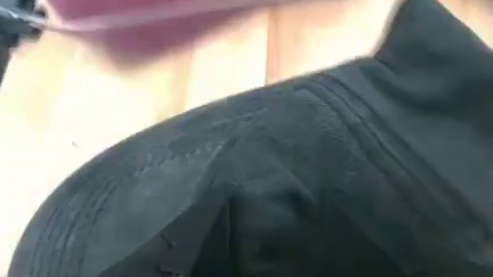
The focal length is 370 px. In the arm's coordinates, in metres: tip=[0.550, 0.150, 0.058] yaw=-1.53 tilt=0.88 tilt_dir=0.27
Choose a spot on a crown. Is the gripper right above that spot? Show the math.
Crown: at (268, 176)
Spot straight below the gripper: (303, 247)
Offset right in the picture: about -0.011 m
Offset up in the picture: about 0.027 m
Picture right, in the arm's axes = (cos(yaw), sin(yaw)) = (cos(-1.53), sin(-1.53)) = (0.041, -0.999)
Picture up, in the arm's axes = (-sin(yaw), cos(yaw)) = (0.999, 0.041)
Move = offset right * picture right + offset up * picture up = -0.011 * (0.041, -0.999) + 0.027 * (0.999, 0.041) = (0.027, 0.012) m
Target = tip + move = (0.550, 0.150) + (0.027, 0.012) = (0.577, 0.162) m
Length of the move = sqrt(0.027^2 + 0.012^2) = 0.030 m
Lined up (within 0.02 m)? 0.030 >= 0.02, so no
